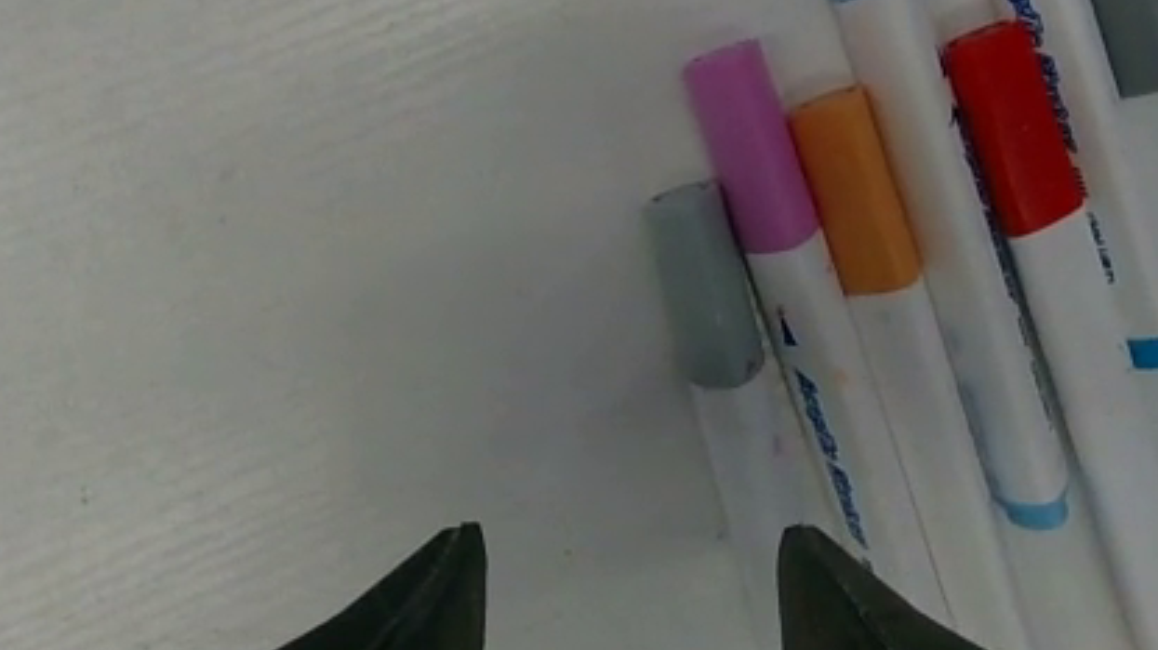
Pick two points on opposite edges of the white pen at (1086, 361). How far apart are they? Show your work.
Physical size ≈ 1.2 cm
Endpoints: (1054, 372), (1126, 349)
Size in pixels = √((1126 − 1054)² + (372 − 349)²) = 76 px
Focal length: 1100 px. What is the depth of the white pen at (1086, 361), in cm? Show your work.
Distance from the camera = focal length × physical size ÷ size in pixels = 1100 × 1.2 ÷ 76 = 17.4 cm
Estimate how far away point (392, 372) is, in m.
0.175
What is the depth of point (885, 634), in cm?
10.2
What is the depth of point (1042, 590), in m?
0.190
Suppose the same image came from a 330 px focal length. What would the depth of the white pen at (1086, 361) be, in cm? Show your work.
Distance from the camera = focal length × physical size ÷ size in pixels = 330 × 1.2 ÷ 76 = 5.2 cm
